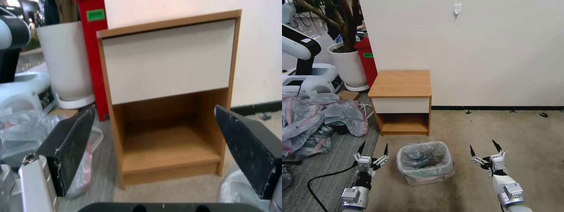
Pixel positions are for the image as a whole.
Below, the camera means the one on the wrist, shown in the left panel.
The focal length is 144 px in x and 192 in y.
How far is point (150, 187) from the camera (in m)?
0.556
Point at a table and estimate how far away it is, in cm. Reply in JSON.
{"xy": [169, 59], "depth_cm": 40.8}
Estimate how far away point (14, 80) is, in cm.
113.5
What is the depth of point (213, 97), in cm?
55.1
